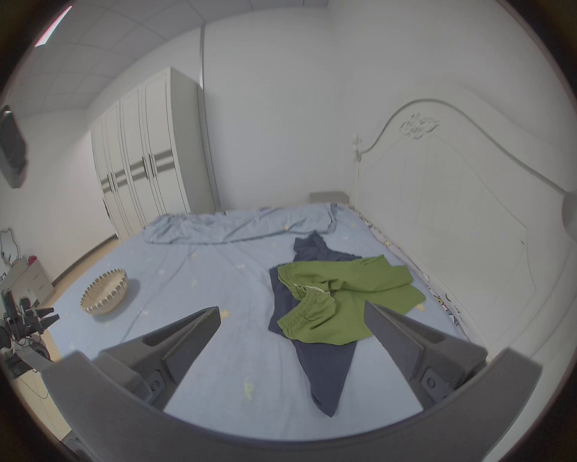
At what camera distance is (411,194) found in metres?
0.53

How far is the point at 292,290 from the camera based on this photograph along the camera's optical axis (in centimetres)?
43.2

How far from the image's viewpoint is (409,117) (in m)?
0.44

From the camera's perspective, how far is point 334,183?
68.74 inches

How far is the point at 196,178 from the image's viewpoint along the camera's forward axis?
1464 mm

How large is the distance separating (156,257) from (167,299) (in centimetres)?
42.4

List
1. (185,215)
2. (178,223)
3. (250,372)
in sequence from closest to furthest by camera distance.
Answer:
(250,372), (178,223), (185,215)

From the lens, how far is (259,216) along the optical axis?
0.97 m

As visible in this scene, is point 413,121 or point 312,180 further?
point 312,180

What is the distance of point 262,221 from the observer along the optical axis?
0.92 m

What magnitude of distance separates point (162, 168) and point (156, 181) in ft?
0.52

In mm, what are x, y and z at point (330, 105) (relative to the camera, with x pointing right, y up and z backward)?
(457, 1337, -1340)

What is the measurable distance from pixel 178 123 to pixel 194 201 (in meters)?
0.80

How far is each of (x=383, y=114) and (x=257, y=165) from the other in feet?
4.47

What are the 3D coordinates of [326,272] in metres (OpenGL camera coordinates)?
(0.126, -0.134, -0.487)

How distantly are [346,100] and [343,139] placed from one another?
383mm

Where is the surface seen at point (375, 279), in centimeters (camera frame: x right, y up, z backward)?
(29.3, -16.1, -46.6)

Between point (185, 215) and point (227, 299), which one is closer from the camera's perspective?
point (227, 299)

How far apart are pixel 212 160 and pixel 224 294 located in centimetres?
168.2

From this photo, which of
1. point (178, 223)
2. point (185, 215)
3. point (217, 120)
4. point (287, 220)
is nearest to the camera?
point (287, 220)

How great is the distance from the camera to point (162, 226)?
1031mm

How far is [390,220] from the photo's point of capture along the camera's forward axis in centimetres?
70.7
